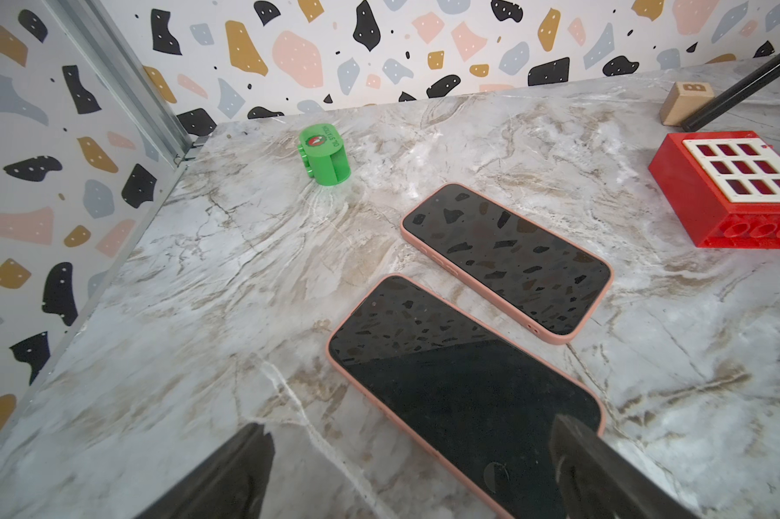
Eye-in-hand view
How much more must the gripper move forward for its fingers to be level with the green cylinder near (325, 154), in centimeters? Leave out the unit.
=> 22.8
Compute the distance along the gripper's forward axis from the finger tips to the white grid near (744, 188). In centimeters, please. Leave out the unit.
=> 14.3
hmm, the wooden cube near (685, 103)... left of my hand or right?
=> right
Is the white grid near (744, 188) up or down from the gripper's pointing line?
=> up
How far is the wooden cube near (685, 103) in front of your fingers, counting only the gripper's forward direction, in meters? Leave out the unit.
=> 0.273
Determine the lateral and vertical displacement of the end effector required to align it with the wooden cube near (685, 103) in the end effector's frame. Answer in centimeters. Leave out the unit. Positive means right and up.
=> (27.8, 9.6)
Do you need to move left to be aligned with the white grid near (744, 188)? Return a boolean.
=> False
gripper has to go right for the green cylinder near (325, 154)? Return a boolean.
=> False
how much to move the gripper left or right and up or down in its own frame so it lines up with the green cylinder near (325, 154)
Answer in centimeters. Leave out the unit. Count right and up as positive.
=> (-8.0, 5.4)
